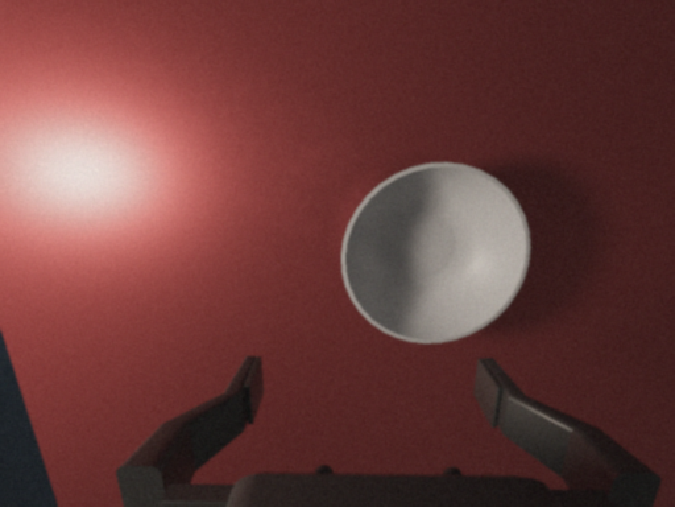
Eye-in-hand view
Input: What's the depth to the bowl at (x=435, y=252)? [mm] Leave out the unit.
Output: 291
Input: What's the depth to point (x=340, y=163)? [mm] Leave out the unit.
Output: 275
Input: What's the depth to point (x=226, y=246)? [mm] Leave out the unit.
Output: 295
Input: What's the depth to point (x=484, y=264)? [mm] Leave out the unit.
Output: 280
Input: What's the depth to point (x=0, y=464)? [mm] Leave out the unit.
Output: 1253
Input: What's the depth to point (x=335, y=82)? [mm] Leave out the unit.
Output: 259
